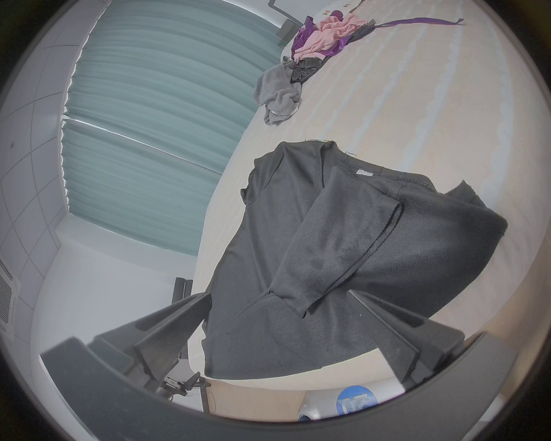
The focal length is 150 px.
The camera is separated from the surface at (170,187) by 163.4 cm.
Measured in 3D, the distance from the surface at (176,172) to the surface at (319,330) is 199.5 cm.
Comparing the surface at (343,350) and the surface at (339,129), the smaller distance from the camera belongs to the surface at (343,350).
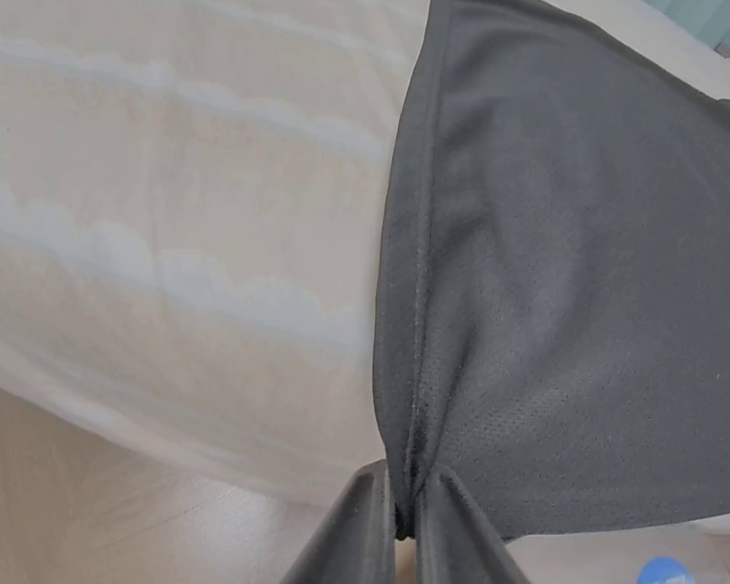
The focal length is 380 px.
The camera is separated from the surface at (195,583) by 38.3 cm.
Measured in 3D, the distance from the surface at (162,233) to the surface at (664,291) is 20.2 cm.
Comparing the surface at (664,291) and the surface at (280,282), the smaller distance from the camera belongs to the surface at (280,282).
